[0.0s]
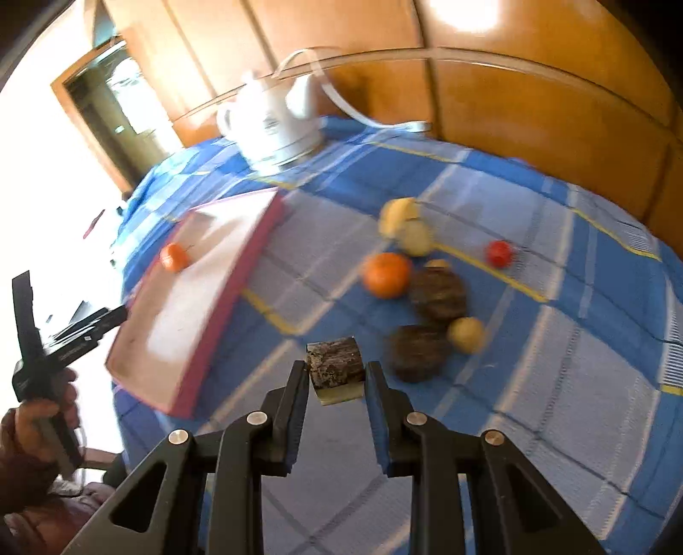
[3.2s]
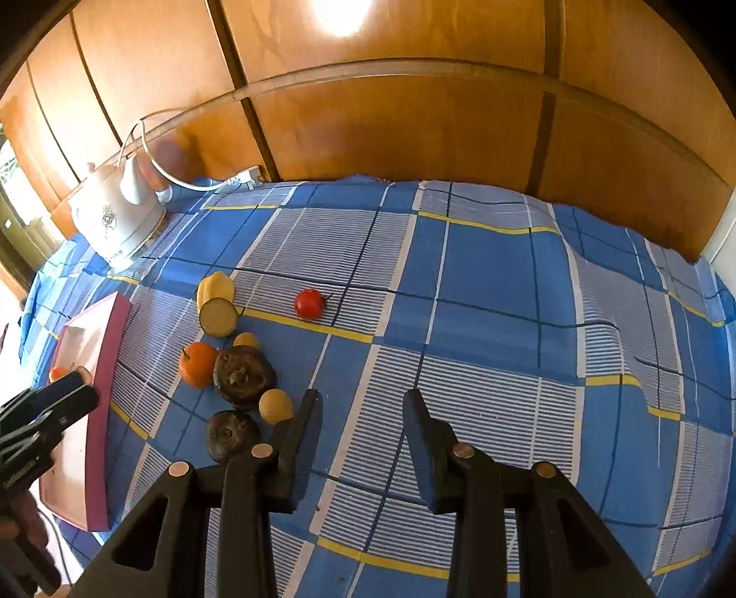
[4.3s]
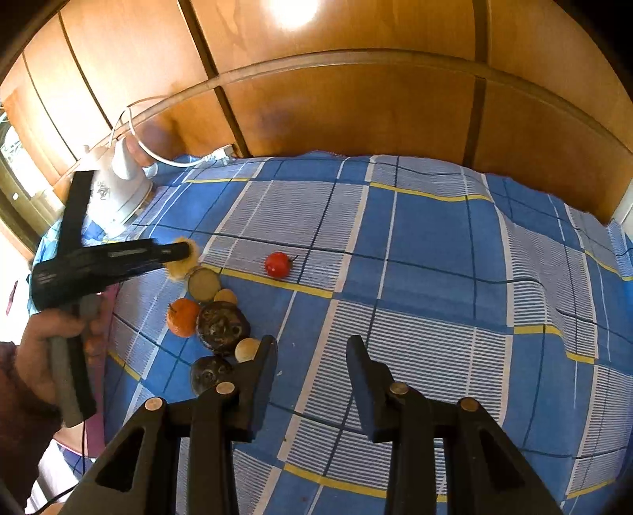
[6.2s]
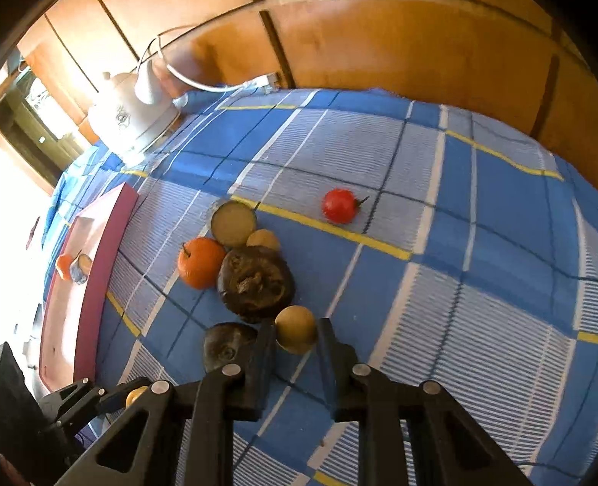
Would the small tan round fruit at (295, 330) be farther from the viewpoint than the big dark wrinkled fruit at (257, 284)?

no

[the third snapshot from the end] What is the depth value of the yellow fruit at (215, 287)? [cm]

24.9 centimetres

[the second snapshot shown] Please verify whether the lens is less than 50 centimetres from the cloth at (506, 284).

yes

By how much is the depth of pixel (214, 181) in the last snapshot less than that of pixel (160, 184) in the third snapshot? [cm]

19.6 centimetres

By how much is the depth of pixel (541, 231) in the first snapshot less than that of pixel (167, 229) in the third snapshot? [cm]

11.1 centimetres

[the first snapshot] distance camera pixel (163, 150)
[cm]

305.7 centimetres

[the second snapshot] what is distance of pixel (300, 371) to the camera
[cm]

21.7 centimetres

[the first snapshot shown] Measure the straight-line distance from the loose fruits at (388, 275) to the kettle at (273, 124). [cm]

32.9 centimetres

